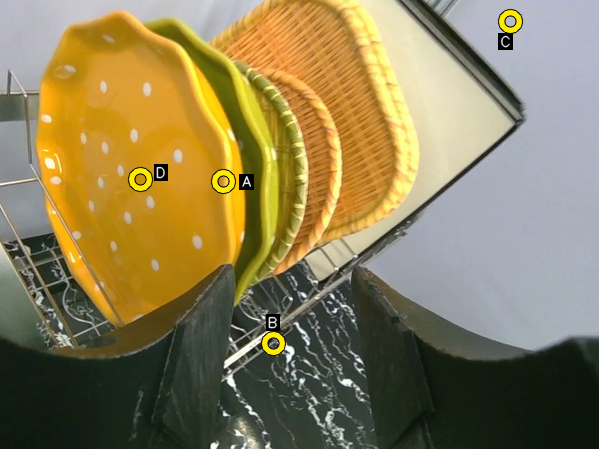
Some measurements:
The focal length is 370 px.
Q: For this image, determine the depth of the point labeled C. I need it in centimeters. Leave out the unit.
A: 58.0
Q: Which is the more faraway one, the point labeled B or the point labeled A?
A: point labeled B
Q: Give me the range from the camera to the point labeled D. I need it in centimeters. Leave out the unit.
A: 22.7
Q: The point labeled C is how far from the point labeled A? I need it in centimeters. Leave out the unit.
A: 62.5
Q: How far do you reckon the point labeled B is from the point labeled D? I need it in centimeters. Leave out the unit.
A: 51.3
